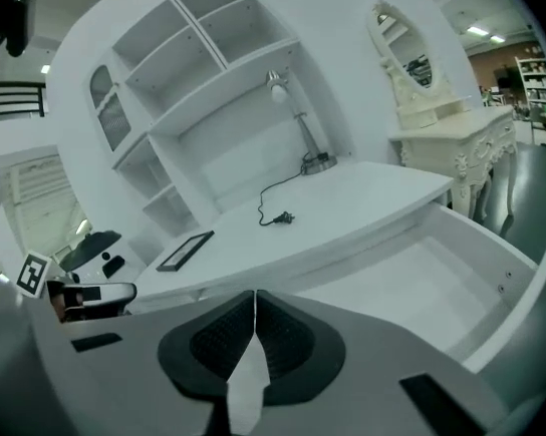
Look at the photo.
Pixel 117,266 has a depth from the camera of 614 mm.
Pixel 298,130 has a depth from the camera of 693 mm.
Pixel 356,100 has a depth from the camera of 626 mm.
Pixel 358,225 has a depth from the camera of 236 mm.
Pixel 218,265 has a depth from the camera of 311 mm.
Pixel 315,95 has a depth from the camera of 539 mm.
